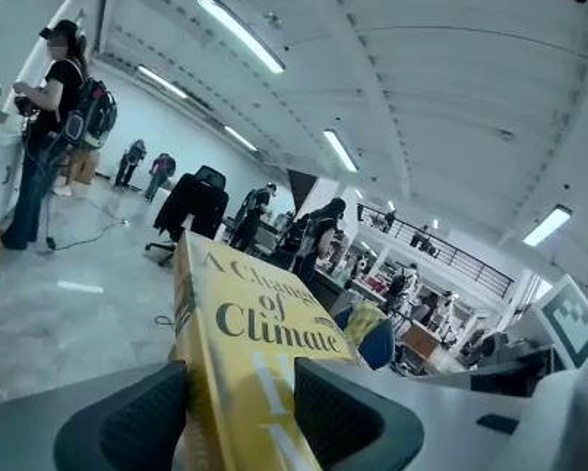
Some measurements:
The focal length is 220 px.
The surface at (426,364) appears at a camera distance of 320 centimeters.
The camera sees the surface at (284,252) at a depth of 193 centimeters.
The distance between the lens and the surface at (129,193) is 379 centimeters.
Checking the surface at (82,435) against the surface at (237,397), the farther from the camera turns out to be the surface at (237,397).
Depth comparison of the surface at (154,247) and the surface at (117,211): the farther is the surface at (117,211).
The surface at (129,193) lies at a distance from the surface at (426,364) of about 645 centimeters.
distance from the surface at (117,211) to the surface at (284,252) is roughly 260 centimeters
